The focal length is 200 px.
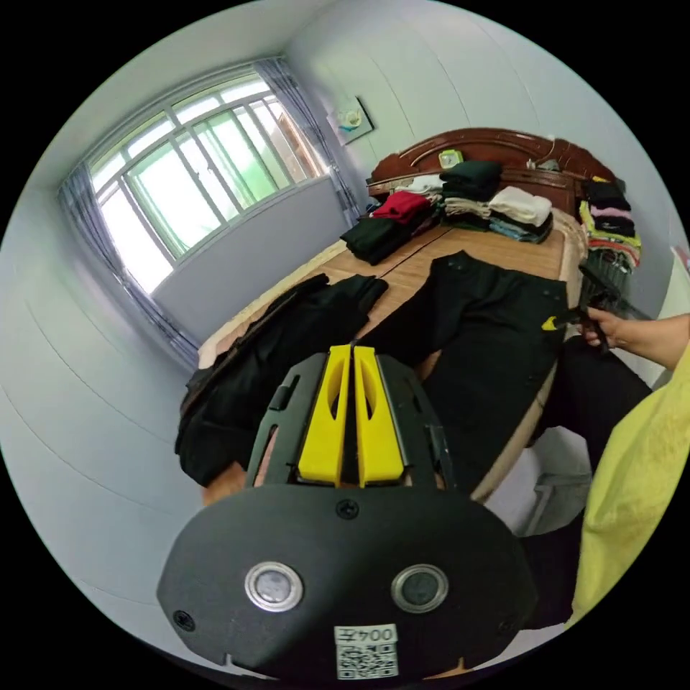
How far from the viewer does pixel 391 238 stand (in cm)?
98.0

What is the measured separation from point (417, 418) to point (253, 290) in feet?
7.29

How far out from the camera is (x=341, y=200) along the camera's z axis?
200.2cm

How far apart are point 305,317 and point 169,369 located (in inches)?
69.97

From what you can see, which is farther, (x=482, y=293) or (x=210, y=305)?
(x=210, y=305)

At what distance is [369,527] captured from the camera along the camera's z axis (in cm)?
4.1

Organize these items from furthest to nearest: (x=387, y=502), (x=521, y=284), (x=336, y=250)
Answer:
(x=336, y=250), (x=521, y=284), (x=387, y=502)

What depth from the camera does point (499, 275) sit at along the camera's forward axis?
549 mm

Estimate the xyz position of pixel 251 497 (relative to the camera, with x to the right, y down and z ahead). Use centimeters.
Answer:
(-2.8, 4.2, 4.6)

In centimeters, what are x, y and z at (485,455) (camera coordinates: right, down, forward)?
(24.9, 18.6, 28.6)

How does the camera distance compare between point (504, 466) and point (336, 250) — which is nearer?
point (504, 466)

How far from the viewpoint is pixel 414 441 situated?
69 millimetres

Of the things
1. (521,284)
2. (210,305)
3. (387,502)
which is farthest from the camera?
(210,305)

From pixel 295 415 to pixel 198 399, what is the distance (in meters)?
0.66

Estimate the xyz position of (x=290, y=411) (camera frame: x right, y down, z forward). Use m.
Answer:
(-0.023, 0.024, 0.079)

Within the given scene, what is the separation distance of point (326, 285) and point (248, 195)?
72.61 inches

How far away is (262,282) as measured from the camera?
196.5cm

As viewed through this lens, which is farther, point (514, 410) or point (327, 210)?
point (327, 210)

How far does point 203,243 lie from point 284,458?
7.484 ft

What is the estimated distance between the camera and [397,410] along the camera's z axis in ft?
0.26

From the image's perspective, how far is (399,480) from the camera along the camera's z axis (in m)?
0.06

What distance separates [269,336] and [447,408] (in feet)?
1.81

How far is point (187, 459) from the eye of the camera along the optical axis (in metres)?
0.45
